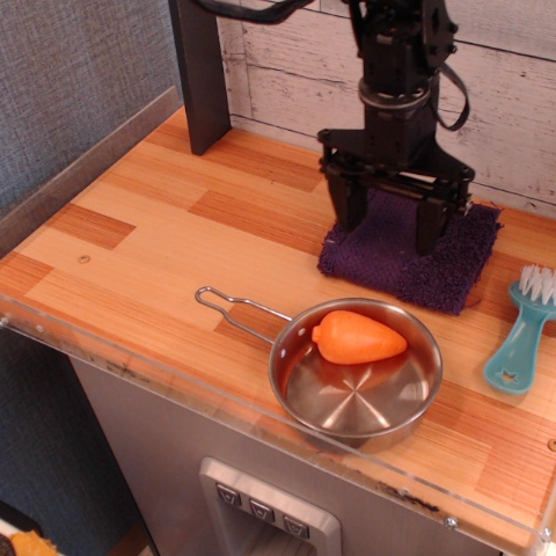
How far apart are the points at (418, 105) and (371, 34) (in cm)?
4.6
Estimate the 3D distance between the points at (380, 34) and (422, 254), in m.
0.143
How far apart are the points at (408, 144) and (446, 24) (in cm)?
6.7
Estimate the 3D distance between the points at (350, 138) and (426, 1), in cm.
11.4
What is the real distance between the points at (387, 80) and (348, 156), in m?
0.073
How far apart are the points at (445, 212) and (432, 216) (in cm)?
0.8
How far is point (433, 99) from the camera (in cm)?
41.3
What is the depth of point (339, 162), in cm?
44.1
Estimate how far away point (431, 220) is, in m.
0.422
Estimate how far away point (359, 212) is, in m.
0.474
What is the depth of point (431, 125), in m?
0.424
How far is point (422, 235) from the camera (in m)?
0.435
